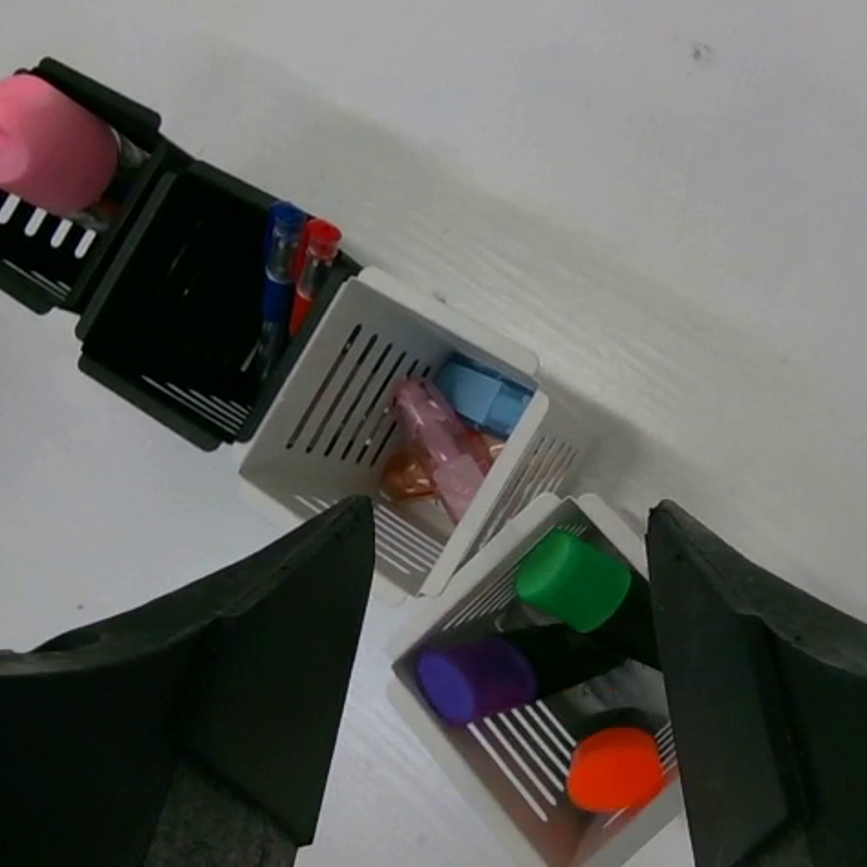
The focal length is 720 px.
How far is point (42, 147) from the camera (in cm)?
24.9
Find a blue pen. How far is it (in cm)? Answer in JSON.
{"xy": [280, 247], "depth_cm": 23.5}
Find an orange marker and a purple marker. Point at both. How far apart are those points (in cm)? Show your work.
Orange marker: pixel (615, 767), depth: about 19.5 cm
Purple marker: pixel (480, 679), depth: about 20.6 cm
Offset across the image: about 4.3 cm
Depth offset = 20.6 - 19.5 = 1.1 cm
Distance = sqrt(offset across the image^2 + depth offset^2) = sqrt(4.3^2 + 1.1^2) = 4.4 cm
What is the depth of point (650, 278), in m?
0.315
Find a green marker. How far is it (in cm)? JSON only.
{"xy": [571, 577], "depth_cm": 22.0}
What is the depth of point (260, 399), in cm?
23.0
